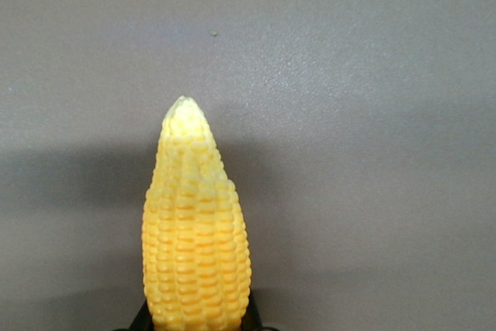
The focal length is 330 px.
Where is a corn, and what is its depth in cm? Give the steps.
Pixel: (198, 273)
Edge pixels: (142, 244), (247, 242)
Span in the image = √((247 − 142)² + (244 − 242)²) = 105 px
Actual span ≈ 4.1 cm
Depth = focal length × actual span / span in the image = 330 × 4.1 / 105 = 12.9 cm
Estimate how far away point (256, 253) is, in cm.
15.7
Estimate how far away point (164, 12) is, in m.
0.140
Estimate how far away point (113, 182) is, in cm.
15.3
